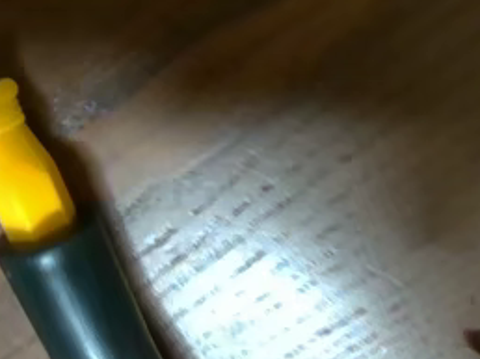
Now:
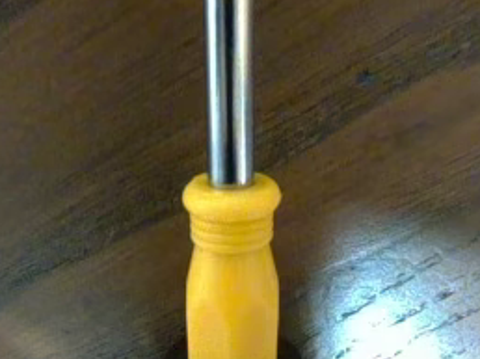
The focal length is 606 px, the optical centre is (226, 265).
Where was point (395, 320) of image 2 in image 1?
[233, 213]
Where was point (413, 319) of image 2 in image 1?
[247, 210]
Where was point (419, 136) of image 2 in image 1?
[223, 69]
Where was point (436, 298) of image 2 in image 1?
[260, 192]
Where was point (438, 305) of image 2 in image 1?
[263, 198]
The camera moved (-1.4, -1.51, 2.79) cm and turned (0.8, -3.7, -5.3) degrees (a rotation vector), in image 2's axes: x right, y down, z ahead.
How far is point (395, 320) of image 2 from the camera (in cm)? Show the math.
In image 1: (233, 213)
Lens distortion: small
Corrected for the turn = (233, 213) rotated by (-0.8, 3.7, 5.3) degrees = (277, 224)
Disparity in x = 277 - 395 = -118 px
Pixels from centre = 277 - 226 = 51 px
Depth = (focal length * move right - pixels from centre * move ahead) / disparity = (606 * (-1.4) - 51 * 2.79) / (-118) = (-848.4 - 142.29) / (-118) = -990.69 / (-118) = 8.4 cm
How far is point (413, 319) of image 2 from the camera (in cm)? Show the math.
In image 1: (247, 210)
Lens distortion: small
Corrected for the turn = (247, 210) rotated by (-0.8, 3.7, 5.3) degrees = (291, 222)
Disparity in x = 291 - 413 = -122 px
Pixels from centre = 291 - 226 = 65 px
Depth = (focal length * move right - pixels from centre * move ahead) / disparity = (606 * (-1.4) - 65 * 2.79) / (-122) = (-848.4 - 181.35) / (-122) = -1029.75 / (-122) = 8.4 cm
